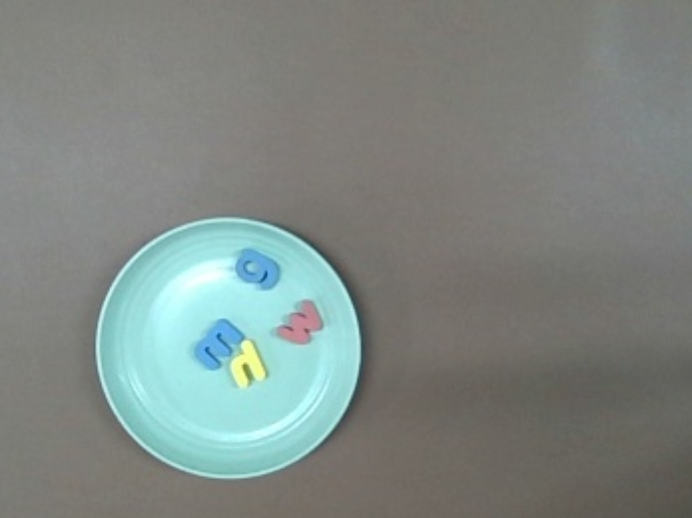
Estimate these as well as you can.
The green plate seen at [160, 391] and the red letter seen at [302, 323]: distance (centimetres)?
12.3cm
